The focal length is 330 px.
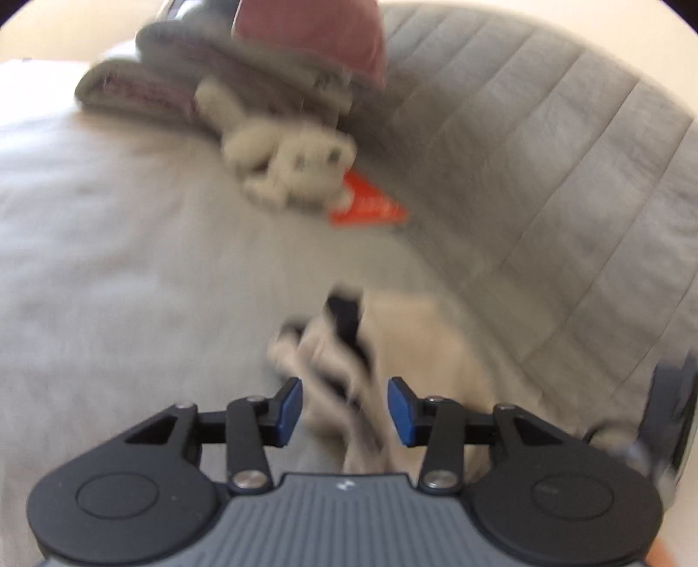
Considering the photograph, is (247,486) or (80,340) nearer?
(247,486)

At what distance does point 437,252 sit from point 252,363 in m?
0.385

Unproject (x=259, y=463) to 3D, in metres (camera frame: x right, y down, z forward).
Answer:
(-0.019, 0.035, 0.066)

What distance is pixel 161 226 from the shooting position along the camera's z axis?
0.913ft

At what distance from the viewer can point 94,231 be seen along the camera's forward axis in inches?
8.81

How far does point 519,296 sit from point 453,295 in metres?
0.108

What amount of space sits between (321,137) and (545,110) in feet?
1.441

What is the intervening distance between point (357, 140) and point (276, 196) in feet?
1.369

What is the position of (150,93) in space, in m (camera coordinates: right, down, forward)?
(-0.381, -0.419, 0.451)

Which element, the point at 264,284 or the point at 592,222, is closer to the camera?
the point at 264,284

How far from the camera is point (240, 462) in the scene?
2.56 inches

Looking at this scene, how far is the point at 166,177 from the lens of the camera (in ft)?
1.117

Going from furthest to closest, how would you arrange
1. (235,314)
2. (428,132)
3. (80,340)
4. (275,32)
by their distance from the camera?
(428,132) > (275,32) > (235,314) > (80,340)

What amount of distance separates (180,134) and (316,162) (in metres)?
0.278

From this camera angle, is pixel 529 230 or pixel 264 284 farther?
pixel 529 230

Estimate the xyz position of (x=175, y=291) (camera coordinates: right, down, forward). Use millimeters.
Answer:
(-135, -12, 234)

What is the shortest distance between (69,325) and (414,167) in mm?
634

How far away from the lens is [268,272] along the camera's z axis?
0.313m

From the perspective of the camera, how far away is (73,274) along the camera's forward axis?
184mm

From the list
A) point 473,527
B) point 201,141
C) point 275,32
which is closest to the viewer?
point 473,527

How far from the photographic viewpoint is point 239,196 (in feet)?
1.278

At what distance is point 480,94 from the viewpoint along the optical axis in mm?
536

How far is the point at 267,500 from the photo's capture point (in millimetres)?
52
